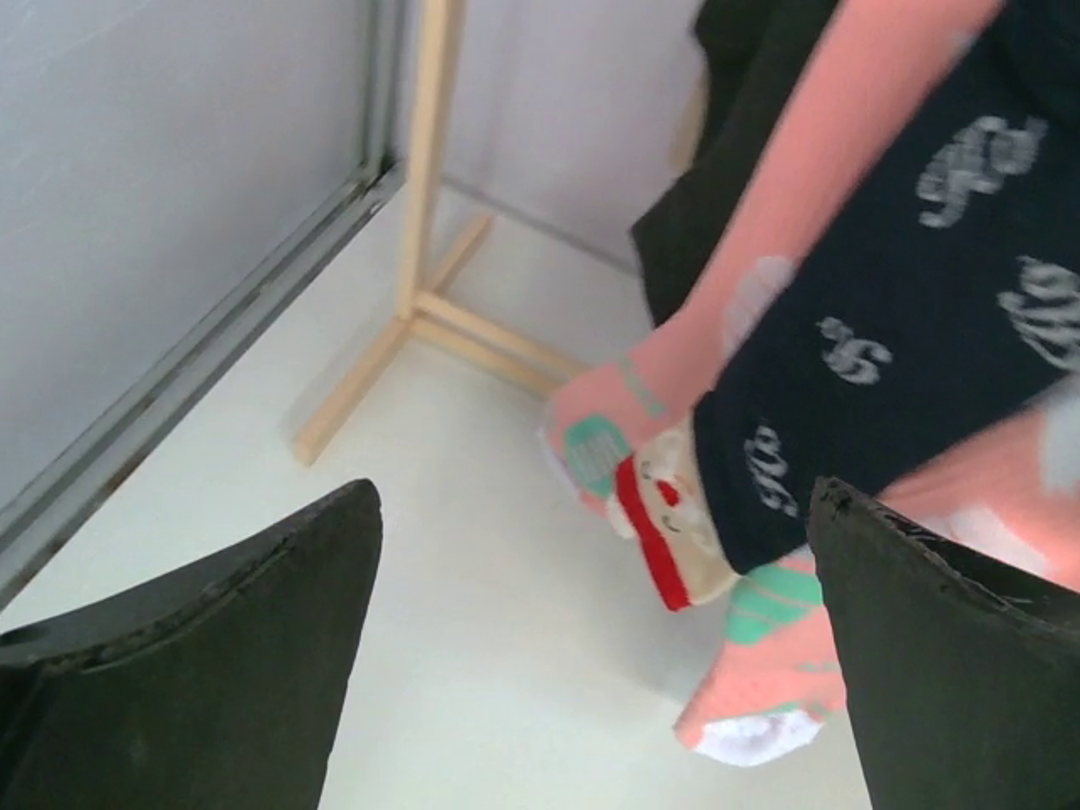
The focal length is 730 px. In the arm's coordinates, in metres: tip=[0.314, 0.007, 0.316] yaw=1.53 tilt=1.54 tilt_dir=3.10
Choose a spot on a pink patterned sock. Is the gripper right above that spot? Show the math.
Pink patterned sock: pixel (893, 41)
Spot straight below the gripper: (425, 782)
Error right in the picture: about 0.063 m
Error up in the picture: about 0.115 m
Picture right, in the arm's axes = (cos(yaw), sin(yaw)) = (cos(1.53), sin(1.53)) = (0.041, 0.999)
Picture up, in the arm's axes = (-sin(yaw), cos(yaw)) = (-0.999, 0.041)
Move = error right * picture right + error up * picture up = 0.063 * (0.041, 0.999) + 0.115 * (-0.999, 0.041) = (-0.112, 0.068) m
New position = tip + move = (0.314, 0.007) + (-0.112, 0.068) = (0.202, 0.075) m
Distance to move = sqrt((-0.112)^2 + 0.068^2) = 0.131 m
Lined up (within 0.02 m)? 0.131 >= 0.02, so no
